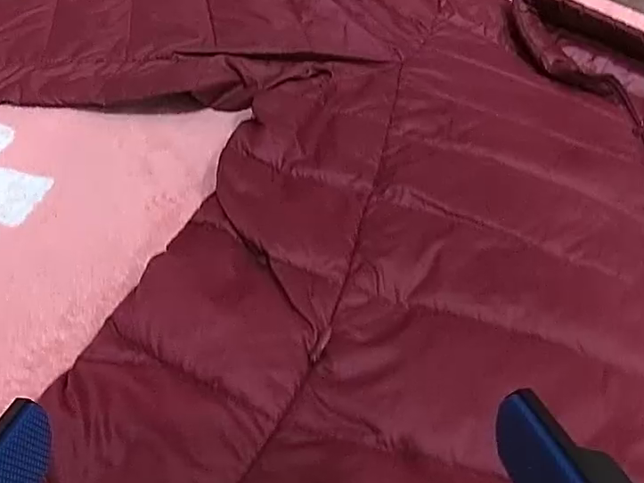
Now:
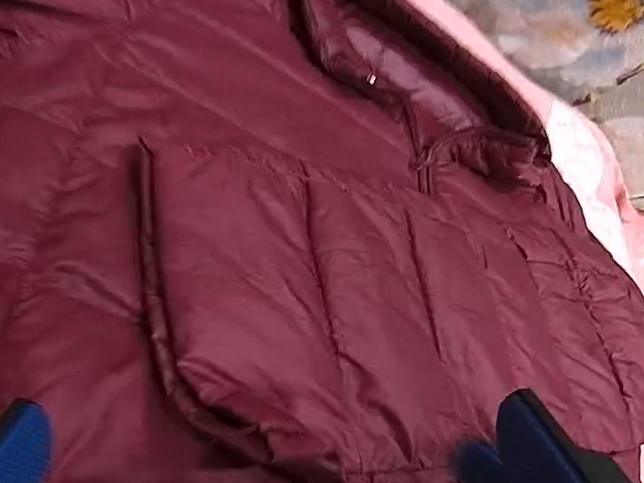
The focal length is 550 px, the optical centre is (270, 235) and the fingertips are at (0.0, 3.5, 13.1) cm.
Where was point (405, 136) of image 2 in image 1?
[625, 114]
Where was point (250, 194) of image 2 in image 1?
[512, 155]
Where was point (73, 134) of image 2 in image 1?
[384, 125]
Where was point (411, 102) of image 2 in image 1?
[626, 92]
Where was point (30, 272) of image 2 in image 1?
[374, 196]
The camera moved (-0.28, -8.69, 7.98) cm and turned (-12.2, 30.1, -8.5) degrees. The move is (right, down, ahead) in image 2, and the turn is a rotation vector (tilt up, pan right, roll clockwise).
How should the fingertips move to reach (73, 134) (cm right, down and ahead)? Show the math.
Match in image 1: (384, 125)
Lens distortion: small
Corrected for the turn = (384, 125) rotated by (12.2, -30.1, 8.5) degrees = (112, -14)
Shift in y = -14 − 134 = -148 px
Pixels from centre = -14 − 235 = -249 px
Depth = (focal length × move down − pixels from centre × move ahead) ÷ shift = (550 × (-8.69) − (-249) × 7.98) ÷ (-148) = (-4779.5 − (-1987.02)) ÷ (-148) = -2792.48 ÷ (-148) = 18.9 cm
Right of the camera ≈ -7.2 cm
Down from the camera ≈ -3.7 cm
Offset = (right, down, depth) − fingertips = (-7.2, -3.7, 18.9) − (0.0, 3.5, 13.1) = (-7.2, -7.2, 5.8) cm
Would the fingertips close on that exact spot? no
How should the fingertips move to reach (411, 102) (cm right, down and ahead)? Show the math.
Match in image 1: (626, 92)
Lens distortion: too large to triangulate
Depth ≈ 34.9 cm
Right of the camera ≈ 9.4 cm
Down from the camera ≈ -8.8 cm
Offset = (right, down, depth) − fingertips = (9.4, -8.8, 34.9) − (0.0, 3.5, 13.1) = (9.4, -12.3, 21.8) cm
Would the fingertips close on that exact spot? no
